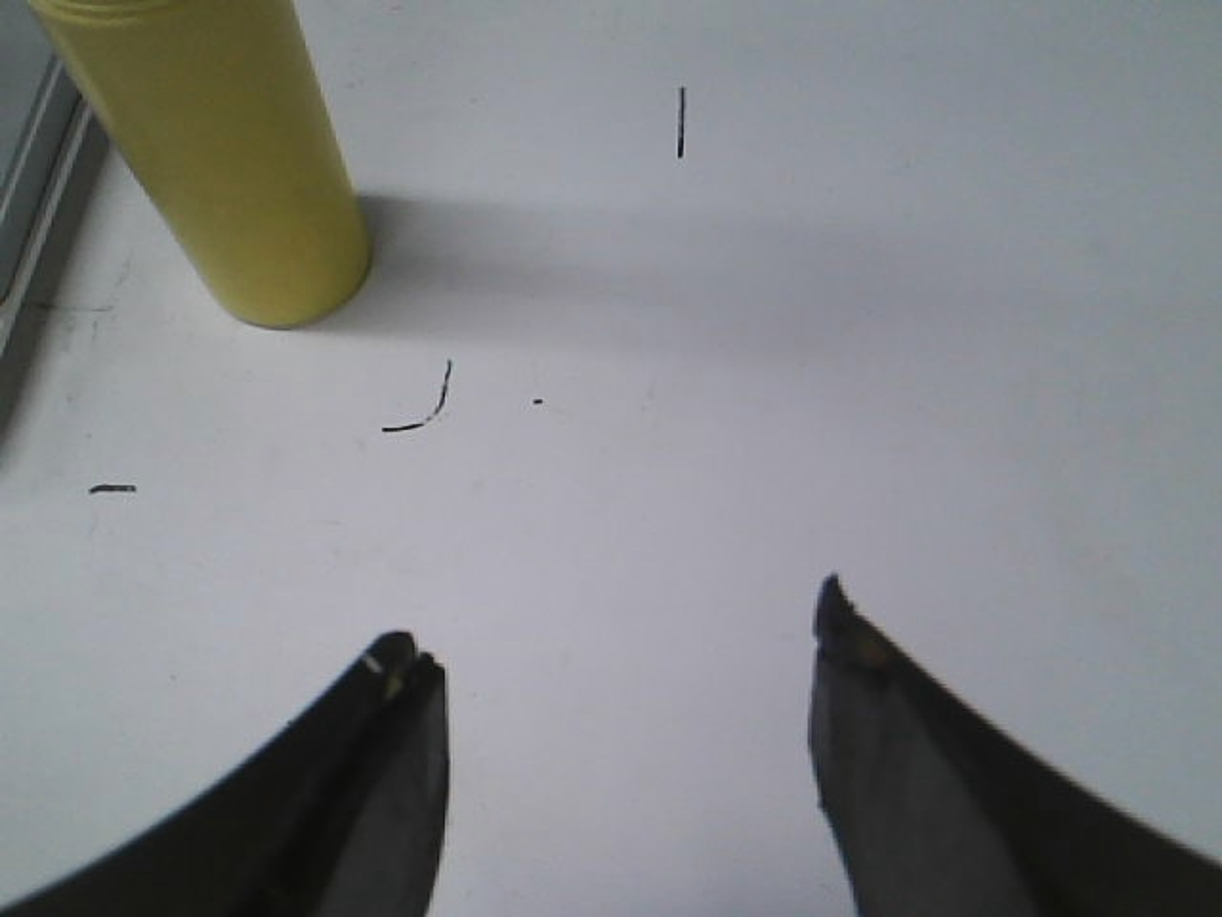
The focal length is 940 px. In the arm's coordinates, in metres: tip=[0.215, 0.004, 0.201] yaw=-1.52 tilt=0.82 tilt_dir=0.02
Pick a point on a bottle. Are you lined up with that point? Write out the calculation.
Bottle: pixel (201, 86)
Spot straight below the gripper: (608, 823)
Offset right in the image ≈ -0.106 m
Offset up in the image ≈ 0.172 m
Image right, in the arm's axes = (cos(yaw), sin(yaw)) = (cos(-1.52), sin(-1.52)) = (0.051, -0.999)
Image up, in the arm's axes = (-sin(yaw), cos(yaw)) = (0.999, 0.051)
Move = offset right × image right + offset up × image up = -0.106 × (0.051, -0.999) + 0.172 × (0.999, 0.051) = (0.166, 0.115) m
Goal = tip + move = (0.215, 0.004) + (0.166, 0.115) = (0.381, 0.119) m
Length of the move = √(0.166² + 0.115²) = 0.202 m
Lined up (within 0.02 m)? 0.202 ≥ 0.02, so no
